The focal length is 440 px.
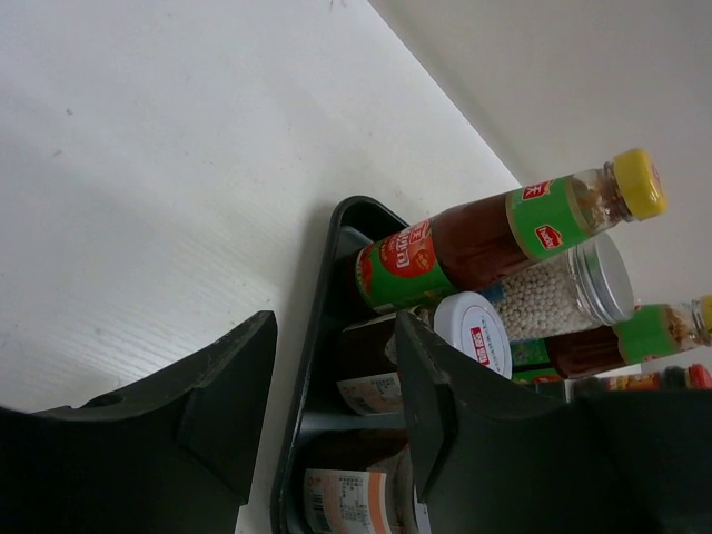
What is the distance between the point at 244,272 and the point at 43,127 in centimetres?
12.0

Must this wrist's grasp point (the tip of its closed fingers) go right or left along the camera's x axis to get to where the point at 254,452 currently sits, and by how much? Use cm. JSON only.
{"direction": "left", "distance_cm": 2.2}

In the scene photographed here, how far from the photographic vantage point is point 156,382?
86 mm

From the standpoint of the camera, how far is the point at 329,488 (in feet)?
0.708

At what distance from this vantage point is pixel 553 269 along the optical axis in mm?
260

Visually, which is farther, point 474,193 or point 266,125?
point 474,193

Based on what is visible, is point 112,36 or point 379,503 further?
point 112,36

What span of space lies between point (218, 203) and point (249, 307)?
0.065 m

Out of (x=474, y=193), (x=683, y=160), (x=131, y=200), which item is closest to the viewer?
(x=131, y=200)

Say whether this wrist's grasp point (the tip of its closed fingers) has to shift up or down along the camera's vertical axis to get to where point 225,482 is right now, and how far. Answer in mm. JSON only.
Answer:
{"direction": "down", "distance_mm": 29}

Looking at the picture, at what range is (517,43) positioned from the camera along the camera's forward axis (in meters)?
0.497

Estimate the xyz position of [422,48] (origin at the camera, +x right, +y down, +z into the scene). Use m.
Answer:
(0.091, -0.275, 0.527)

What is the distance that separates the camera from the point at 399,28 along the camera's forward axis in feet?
1.682

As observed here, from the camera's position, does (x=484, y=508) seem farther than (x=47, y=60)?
No

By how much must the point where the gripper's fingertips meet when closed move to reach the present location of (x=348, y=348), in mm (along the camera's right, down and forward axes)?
(5, 30, 117)

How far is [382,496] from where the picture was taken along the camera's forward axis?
194mm

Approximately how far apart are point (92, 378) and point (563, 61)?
56.2 centimetres

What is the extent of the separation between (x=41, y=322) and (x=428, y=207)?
13.00 inches

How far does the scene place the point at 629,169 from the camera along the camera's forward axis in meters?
0.194

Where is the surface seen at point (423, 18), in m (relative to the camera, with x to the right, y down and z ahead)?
(0.088, -0.298, 0.502)

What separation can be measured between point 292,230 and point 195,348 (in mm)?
105

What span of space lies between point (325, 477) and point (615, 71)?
53.9 centimetres

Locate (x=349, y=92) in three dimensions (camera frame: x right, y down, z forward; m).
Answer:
(0.002, -0.161, 0.385)

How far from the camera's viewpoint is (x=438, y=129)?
487 mm

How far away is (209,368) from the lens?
9.3 cm

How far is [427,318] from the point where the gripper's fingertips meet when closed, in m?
0.096

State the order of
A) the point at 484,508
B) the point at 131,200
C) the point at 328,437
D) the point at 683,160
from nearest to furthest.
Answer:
1. the point at 484,508
2. the point at 131,200
3. the point at 328,437
4. the point at 683,160
